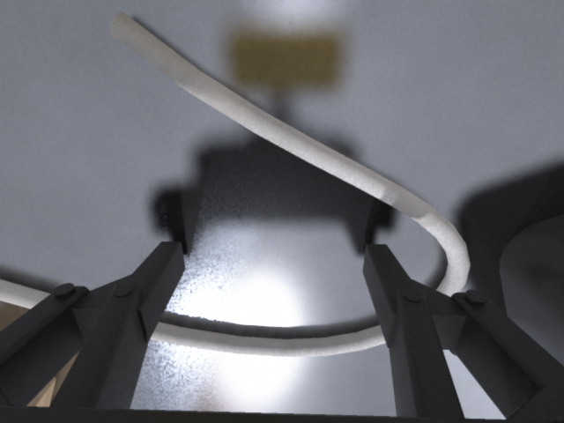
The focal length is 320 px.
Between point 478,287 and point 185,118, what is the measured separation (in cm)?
11.7

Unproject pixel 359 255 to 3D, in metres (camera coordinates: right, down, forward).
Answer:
(0.027, 0.015, 0.112)

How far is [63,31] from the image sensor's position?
0.085 m

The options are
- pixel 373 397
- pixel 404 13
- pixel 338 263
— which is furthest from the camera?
pixel 373 397

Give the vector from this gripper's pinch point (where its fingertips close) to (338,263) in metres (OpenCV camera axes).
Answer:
(0.023, 0.003, 0.006)

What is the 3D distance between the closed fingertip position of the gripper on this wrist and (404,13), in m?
0.080

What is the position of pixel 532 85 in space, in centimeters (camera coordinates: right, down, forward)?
(7.0, -3.5, 8.9)

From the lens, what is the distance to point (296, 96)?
3.59 inches

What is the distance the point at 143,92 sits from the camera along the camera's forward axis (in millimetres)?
91

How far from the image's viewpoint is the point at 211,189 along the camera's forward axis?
0.338ft

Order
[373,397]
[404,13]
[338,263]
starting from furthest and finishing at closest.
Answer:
1. [373,397]
2. [338,263]
3. [404,13]

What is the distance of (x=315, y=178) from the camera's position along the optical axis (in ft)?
0.332

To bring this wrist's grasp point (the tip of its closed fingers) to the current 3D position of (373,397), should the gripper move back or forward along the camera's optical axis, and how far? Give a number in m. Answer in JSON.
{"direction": "forward", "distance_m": 0.034}

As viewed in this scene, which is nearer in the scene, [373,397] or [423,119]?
[423,119]

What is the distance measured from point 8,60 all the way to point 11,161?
30 mm

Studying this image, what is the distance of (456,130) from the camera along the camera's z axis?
9.5cm

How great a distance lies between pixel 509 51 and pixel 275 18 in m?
0.064

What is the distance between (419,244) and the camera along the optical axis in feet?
0.362

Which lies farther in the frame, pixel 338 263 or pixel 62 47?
pixel 338 263

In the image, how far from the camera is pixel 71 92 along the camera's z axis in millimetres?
91

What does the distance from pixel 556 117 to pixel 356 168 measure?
6.0 centimetres

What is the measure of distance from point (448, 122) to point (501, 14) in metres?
0.029

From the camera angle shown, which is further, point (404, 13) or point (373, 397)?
point (373, 397)

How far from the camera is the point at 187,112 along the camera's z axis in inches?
3.67

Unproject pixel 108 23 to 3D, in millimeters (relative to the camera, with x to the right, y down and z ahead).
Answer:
(-46, -50, 84)

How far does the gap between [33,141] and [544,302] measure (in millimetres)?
160

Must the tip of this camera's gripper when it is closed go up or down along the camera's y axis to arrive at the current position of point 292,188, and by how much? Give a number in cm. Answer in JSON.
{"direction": "up", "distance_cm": 2.3}
